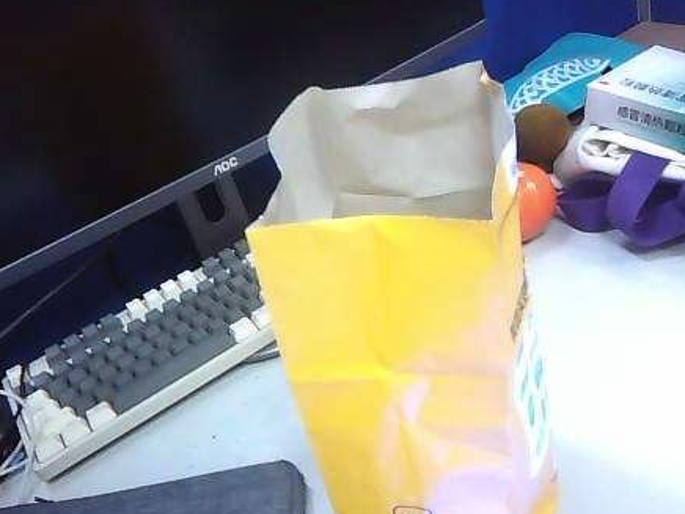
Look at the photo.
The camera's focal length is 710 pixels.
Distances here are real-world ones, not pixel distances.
Straight-line distance, the point at 156,456 to the point at 542,301?
358 mm
Which is at a greater distance from the camera, the point at 657,175 or the point at 388,156?
the point at 657,175
Need depth of the point at 291,73 from the camera.
625 mm
distance camera the point at 542,301
622 mm
Tell me how far into the scene the point at 264,505 sits, measured from the camera.
493 mm
Tell me how far into the scene the point at 156,456 sits, measured from the camera.
598 mm
